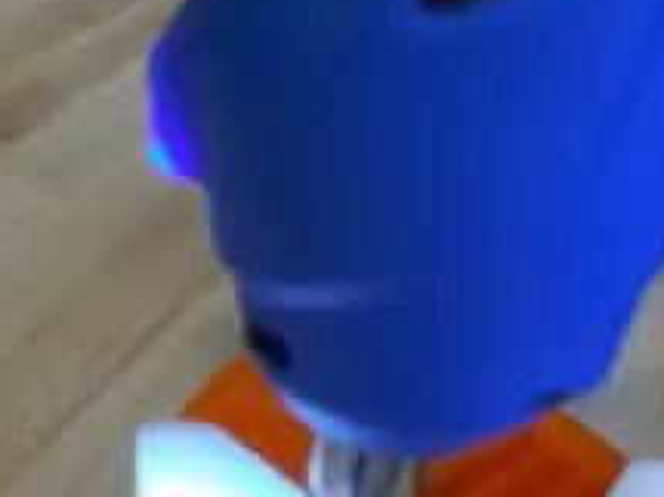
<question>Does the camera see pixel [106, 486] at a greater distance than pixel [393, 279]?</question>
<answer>Yes.</answer>
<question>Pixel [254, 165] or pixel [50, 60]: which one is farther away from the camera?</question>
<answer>The more distant is pixel [50, 60].</answer>
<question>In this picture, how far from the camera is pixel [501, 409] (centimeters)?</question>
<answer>13.4 cm.</answer>
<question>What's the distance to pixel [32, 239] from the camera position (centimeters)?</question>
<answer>About 48.7 cm.</answer>
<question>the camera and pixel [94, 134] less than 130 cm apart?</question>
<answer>Yes.</answer>
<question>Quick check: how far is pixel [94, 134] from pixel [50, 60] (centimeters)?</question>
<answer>I'd say 8.7 cm.</answer>
